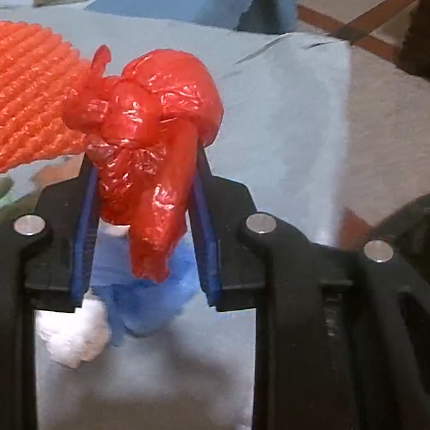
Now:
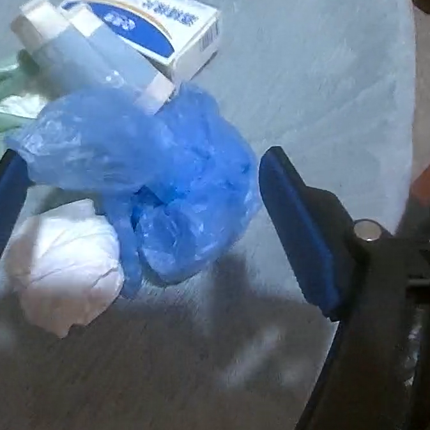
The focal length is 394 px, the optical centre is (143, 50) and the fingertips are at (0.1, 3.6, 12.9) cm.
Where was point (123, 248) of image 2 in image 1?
[109, 314]
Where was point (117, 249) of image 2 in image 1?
[105, 314]
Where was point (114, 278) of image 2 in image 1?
[104, 331]
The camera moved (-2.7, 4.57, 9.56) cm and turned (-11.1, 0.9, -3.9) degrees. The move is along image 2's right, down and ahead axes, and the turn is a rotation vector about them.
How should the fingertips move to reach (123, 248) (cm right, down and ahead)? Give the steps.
Same point in image 1: (109, 314)
Lens distortion: too large to triangulate
Depth ≈ 13.9 cm
Right of the camera ≈ -0.8 cm
Down from the camera ≈ 7.7 cm
From the fingertips = (right, down, depth) − fingertips = (-0.8, 7.7, 13.9) − (0.1, 3.6, 12.9) = (-0.9, 4.1, 1.0) cm
Between the fingers? no
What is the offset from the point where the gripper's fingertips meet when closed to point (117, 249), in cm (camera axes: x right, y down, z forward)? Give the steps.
Same point in image 1: (105, 314)
Lens distortion: too large to triangulate
Depth ≈ 13.7 cm
Right of the camera ≈ -1.0 cm
Down from the camera ≈ 7.6 cm
From the fingertips = (right, down, depth) − fingertips = (-1.0, 7.6, 13.7) − (0.1, 3.6, 12.9) = (-1.1, 4.0, 0.8) cm
Between the fingers? no
